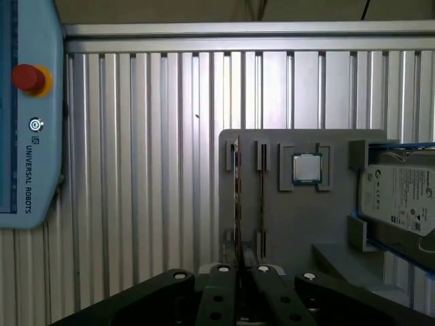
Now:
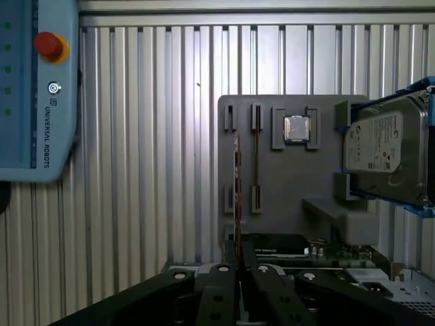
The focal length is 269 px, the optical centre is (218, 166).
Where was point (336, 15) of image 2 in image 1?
[350, 40]
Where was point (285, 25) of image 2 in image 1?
[294, 51]
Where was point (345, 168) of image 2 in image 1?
[361, 212]
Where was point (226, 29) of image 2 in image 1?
[228, 55]
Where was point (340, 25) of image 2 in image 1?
[355, 51]
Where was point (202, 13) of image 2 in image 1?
[201, 37]
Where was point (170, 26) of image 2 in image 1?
[166, 52]
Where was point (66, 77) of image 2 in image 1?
[49, 112]
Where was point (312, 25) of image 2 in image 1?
[324, 51]
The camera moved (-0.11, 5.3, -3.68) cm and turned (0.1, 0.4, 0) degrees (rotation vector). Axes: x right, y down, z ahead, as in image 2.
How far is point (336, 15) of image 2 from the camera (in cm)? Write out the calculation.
Same point in image 1: (350, 40)
Lens distortion: small
Corrected for the turn = (350, 40) rotated by (-0.1, -0.4, 0) degrees = (348, 41)
Shift in y = 41 - 15 = 26 px
Pixels from centre = 41 - 166 = -125 px
Depth = (focal length · move down - pixels from centre · move ahead) / shift = (269 · 5.3 - (-125) · (-3.68)) / 26 = (1425.7 - 460) / 26 = 965.7 / 26 = 37.1 cm
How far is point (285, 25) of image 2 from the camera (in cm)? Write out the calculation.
Same point in image 1: (294, 51)
Lens distortion: small
Corrected for the turn = (294, 51) rotated by (-0.1, -0.4, 0) degrees = (292, 52)
Shift in y = 52 - 25 = 27 px
Pixels from centre = 52 - 166 = -114 px
Depth = (focal length · move down - pixels from centre · move ahead) / shift = (269 · 5.3 - (-114) · (-3.68)) / 27 = (1425.7 - 419.52) / 27 = 1006.18 / 27 = 37.3 cm
